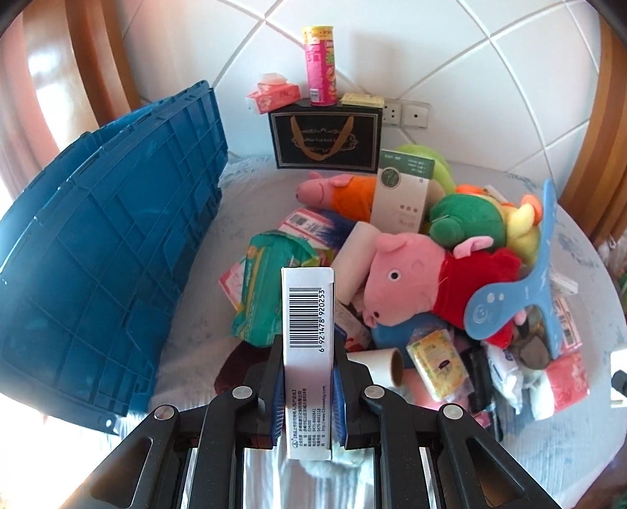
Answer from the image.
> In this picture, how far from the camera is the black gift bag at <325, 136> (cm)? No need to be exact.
60
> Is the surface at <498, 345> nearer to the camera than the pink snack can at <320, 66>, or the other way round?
surface at <498, 345>
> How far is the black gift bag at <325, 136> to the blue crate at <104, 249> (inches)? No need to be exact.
22
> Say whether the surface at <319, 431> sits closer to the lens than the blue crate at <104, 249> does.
yes
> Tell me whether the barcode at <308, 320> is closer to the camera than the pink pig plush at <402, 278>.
yes
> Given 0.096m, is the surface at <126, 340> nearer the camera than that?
no
